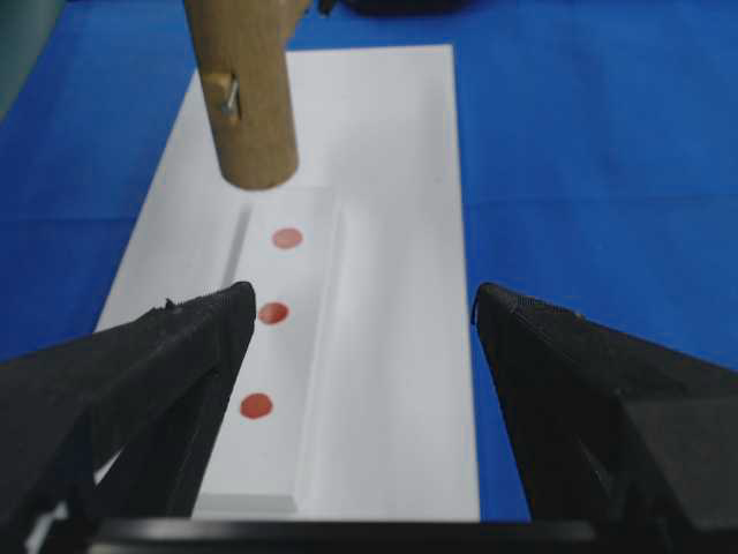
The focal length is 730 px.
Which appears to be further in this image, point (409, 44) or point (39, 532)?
point (409, 44)

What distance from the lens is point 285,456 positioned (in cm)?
34.2

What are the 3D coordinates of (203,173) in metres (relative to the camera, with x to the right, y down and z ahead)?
(-0.109, -0.072, 0.527)

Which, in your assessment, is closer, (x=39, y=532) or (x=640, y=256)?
(x=39, y=532)

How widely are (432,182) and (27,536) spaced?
1.425 feet

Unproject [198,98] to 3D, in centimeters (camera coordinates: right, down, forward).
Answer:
(-12.8, -14.2, 59.6)

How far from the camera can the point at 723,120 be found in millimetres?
530

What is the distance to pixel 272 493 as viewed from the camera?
12.99 inches

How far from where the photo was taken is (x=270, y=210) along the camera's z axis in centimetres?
46.4

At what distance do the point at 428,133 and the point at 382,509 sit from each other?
293 mm

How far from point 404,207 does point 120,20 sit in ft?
1.302

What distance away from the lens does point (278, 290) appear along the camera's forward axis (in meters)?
0.416

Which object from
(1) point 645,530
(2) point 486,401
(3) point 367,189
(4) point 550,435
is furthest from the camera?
(3) point 367,189

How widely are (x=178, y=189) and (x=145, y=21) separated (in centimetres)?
27.0

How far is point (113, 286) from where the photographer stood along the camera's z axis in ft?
1.493

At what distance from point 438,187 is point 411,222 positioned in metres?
0.038

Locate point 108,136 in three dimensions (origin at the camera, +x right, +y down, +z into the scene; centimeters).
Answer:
(-19.3, -10.7, 57.3)

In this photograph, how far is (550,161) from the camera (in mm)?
513

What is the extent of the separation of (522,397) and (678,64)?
534mm

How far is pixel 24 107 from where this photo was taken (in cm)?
61.2

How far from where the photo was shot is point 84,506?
3.57 inches

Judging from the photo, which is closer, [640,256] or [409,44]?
[640,256]

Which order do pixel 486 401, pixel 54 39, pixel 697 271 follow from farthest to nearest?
pixel 54 39 > pixel 697 271 > pixel 486 401
